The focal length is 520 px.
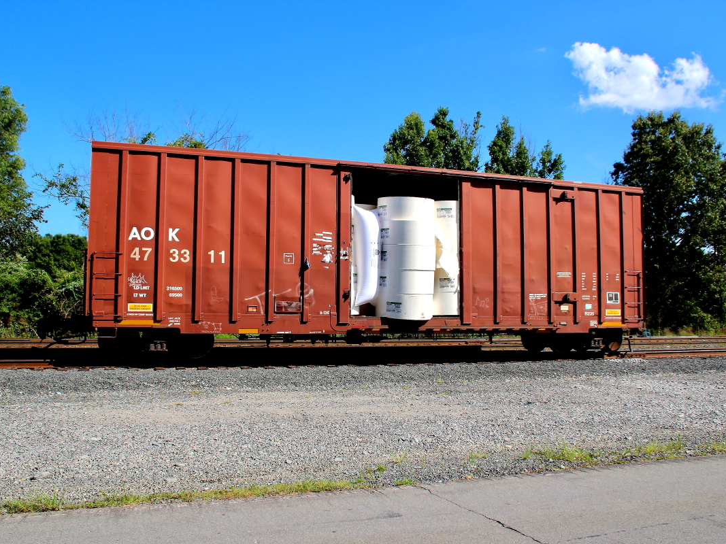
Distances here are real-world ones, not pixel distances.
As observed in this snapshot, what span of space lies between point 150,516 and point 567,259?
10892 millimetres

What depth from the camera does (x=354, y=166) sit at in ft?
35.3

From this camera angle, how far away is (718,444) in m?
5.80

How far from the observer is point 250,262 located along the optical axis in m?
10.3

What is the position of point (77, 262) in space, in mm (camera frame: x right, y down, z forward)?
(-13511, -468, 24586)

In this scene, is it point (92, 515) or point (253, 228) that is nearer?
point (92, 515)

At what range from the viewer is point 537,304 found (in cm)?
1193

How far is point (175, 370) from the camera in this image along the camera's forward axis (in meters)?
9.50

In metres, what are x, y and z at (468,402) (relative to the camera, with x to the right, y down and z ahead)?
(1.56, 1.93, 7.69)

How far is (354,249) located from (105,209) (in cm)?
486

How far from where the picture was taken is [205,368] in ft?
31.9

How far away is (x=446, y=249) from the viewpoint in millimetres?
11225

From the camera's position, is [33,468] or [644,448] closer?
[33,468]

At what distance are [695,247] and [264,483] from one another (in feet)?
85.0

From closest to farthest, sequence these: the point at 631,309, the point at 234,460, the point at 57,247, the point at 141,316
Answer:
the point at 234,460 < the point at 141,316 < the point at 631,309 < the point at 57,247

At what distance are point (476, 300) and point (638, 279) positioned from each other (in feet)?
15.3

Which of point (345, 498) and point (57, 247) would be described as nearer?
point (345, 498)

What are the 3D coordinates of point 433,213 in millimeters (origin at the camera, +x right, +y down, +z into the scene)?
(1529, -1258, 11233)

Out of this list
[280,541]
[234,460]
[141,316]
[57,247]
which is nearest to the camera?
[280,541]

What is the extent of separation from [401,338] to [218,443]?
11082mm

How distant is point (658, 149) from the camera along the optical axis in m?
25.4

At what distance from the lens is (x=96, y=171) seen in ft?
32.1

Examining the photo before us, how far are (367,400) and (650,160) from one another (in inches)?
924
